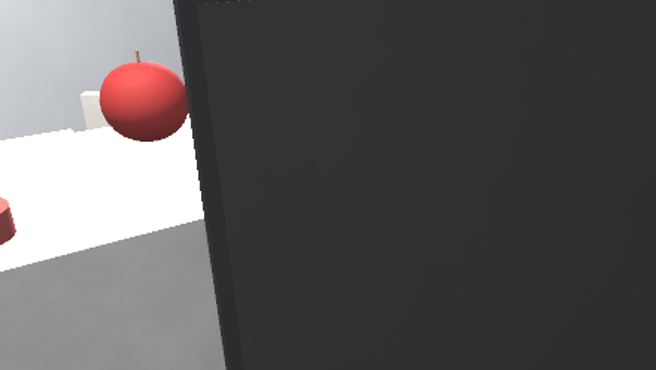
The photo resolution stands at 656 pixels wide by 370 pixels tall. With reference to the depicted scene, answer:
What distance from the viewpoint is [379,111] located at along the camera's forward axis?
42.7 centimetres

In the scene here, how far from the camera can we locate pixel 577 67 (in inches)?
18.96

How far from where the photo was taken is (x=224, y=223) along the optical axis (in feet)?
1.341

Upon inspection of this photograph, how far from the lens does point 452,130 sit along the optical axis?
0.454 m

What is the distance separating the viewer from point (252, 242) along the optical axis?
0.419 metres

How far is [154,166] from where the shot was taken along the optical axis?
24.06 inches
